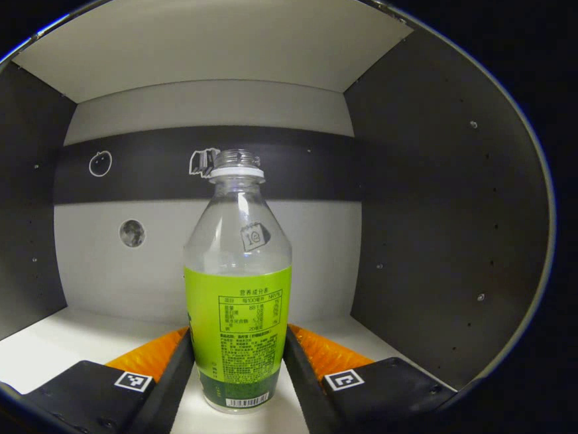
Query: Estimate the true distance between the point at x=325, y=295 and the point at x=312, y=346. In metres, please. Leave out the unit.
Result: 0.208
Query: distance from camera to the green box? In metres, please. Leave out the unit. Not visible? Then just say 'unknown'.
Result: unknown
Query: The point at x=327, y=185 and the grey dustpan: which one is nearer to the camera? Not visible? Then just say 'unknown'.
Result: unknown
Query: Between the point at x=396, y=154 and the point at x=135, y=269, what's the distance? In metres, please. Leave out the unit.
Result: 0.388
Query: Check whether the camera can see a bottle.
Result: yes
